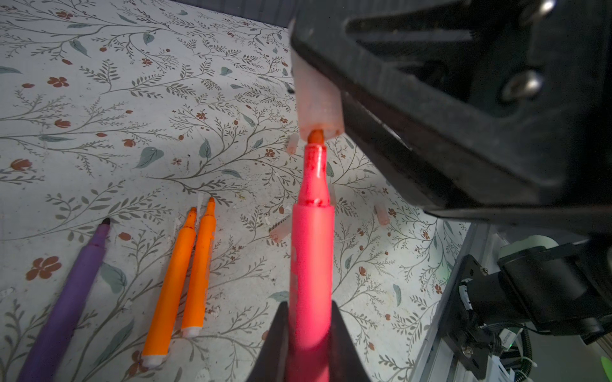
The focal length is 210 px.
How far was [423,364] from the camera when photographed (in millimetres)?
254

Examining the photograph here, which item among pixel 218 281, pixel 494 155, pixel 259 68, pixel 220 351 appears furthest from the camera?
pixel 259 68

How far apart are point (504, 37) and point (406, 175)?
0.047 metres

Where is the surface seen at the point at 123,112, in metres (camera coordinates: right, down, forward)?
(-0.216, -0.087, 0.252)

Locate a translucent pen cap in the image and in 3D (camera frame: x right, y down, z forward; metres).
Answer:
(319, 99), at (0.004, -0.029, 0.072)

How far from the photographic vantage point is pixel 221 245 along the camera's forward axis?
222 mm

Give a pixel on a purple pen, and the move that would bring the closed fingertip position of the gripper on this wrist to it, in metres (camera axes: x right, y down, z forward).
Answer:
(66, 304), offset (-0.160, 0.020, 0.049)

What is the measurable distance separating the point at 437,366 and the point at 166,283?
315mm

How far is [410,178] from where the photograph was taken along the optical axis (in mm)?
80

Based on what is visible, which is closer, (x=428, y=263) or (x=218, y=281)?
(x=218, y=281)

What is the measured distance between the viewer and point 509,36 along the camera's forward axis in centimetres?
6.3

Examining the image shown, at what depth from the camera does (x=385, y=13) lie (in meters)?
0.063

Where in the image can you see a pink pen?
[311, 251]

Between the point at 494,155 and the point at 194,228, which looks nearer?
the point at 494,155

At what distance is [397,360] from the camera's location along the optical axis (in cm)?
24.2

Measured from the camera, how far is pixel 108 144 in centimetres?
22.5

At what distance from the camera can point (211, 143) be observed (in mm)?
287

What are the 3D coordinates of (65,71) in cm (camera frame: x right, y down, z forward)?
(-27.7, -12.8, 24.6)

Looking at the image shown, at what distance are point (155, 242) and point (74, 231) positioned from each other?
5.7 centimetres

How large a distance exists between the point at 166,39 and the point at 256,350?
44.7 centimetres
